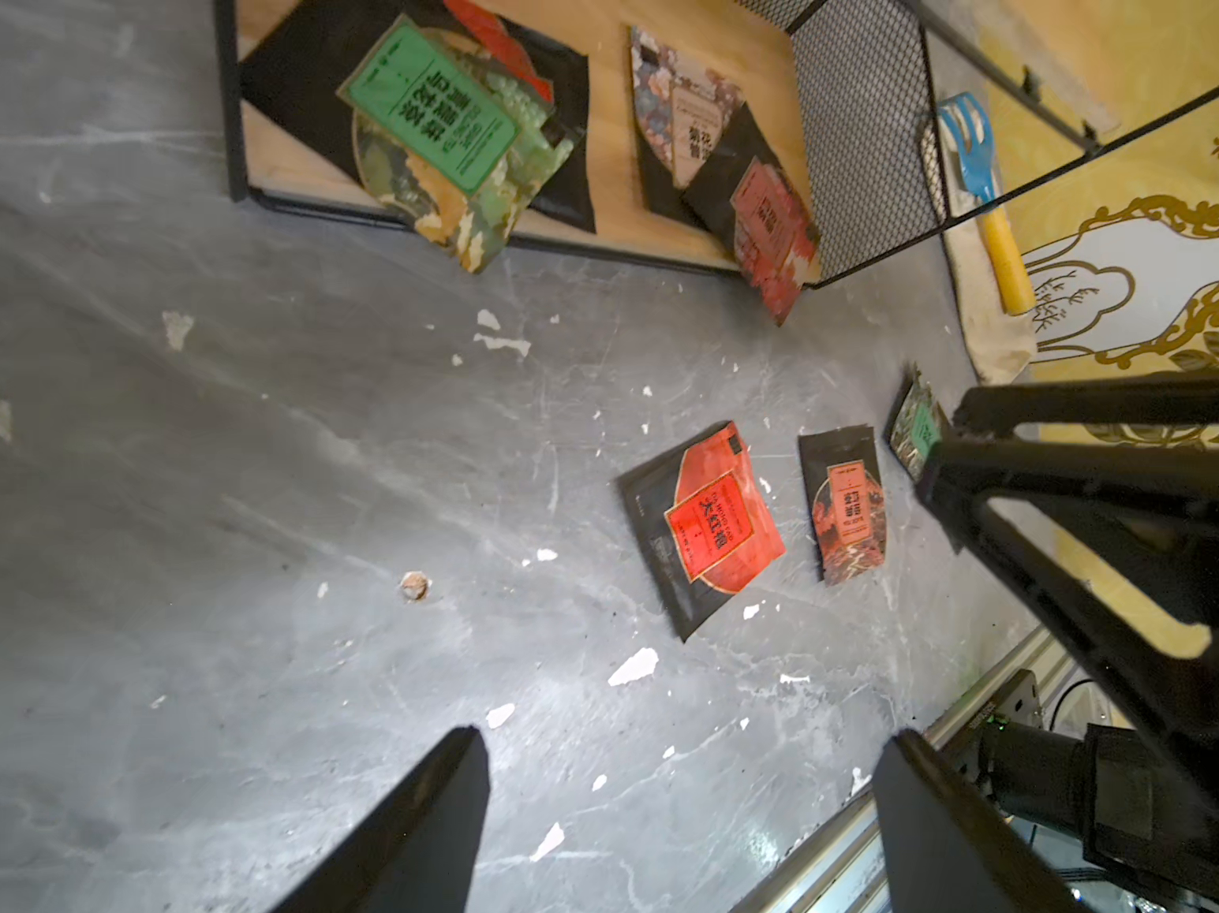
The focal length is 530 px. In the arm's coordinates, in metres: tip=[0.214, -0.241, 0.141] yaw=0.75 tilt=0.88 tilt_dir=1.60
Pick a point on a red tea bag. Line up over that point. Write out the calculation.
Red tea bag: pixel (713, 529)
Going straight down, the gripper lands at: (454, 647)
Offset right in the image ≈ 0.127 m
Offset up in the image ≈ 0.043 m
Image right, in the arm's axes = (cos(yaw), sin(yaw)) = (cos(0.75), sin(0.75)) = (0.732, 0.682)
Image up, in the arm's axes = (-sin(yaw), cos(yaw)) = (-0.682, 0.732)
Move = offset right × image right + offset up × image up = 0.127 × (0.732, 0.682) + 0.043 × (-0.682, 0.732) = (0.064, 0.118) m
New position = tip + move = (0.214, -0.241) + (0.064, 0.118) = (0.278, -0.123) m
Length of the move = √(0.064² + 0.118²) = 0.134 m
Lined up before the move (within 0.02 m)? 0.134 ≥ 0.02, so no
